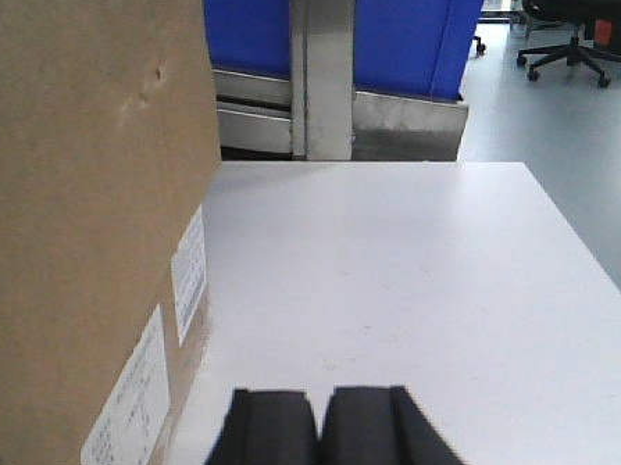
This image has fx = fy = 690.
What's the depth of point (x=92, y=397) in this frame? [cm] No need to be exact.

Roughly 21 cm.

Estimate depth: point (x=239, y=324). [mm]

Somewhere near 465 mm.

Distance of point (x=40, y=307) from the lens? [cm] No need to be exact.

Point (x=40, y=307) sits about 18 cm away.

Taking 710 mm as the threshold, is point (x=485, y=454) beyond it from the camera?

no

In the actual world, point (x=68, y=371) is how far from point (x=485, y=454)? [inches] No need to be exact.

Somewhere around 10 in.

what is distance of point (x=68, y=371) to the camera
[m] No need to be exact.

Looks like 0.19 m.

